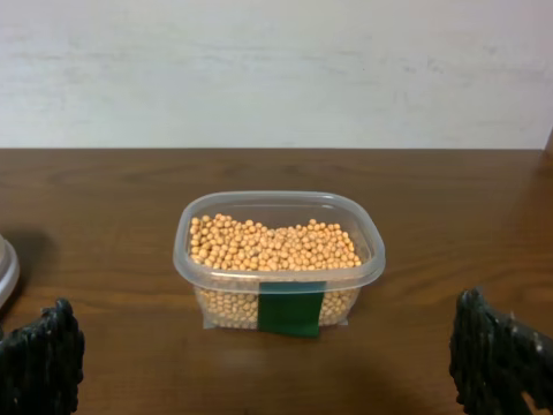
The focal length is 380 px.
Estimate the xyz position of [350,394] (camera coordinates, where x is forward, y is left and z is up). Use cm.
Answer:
(25.9, -5.1, -12.9)

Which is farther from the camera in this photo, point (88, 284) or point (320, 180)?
point (320, 180)

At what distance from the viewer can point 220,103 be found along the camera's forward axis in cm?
57.9

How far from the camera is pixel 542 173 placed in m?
0.60

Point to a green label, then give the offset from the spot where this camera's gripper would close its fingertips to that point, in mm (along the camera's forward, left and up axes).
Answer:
(290, 310), offset (179, -15, -41)

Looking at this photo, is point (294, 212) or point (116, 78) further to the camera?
point (116, 78)

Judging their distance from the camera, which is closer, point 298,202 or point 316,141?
point 298,202

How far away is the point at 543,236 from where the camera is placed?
448 millimetres

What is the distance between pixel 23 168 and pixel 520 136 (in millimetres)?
815

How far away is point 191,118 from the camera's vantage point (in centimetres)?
58.4

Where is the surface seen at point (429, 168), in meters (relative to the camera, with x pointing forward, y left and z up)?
(0.595, -0.238, 0.060)

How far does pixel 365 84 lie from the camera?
0.59 metres

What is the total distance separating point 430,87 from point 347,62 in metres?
0.15

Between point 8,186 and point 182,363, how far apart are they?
380mm

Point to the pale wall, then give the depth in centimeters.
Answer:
(240, 69), 55.7 centimeters

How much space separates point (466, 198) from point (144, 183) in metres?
0.44

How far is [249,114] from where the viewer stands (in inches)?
23.41

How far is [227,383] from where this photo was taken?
26.0cm

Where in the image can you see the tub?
(279, 259)

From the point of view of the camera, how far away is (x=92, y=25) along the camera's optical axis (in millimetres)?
499
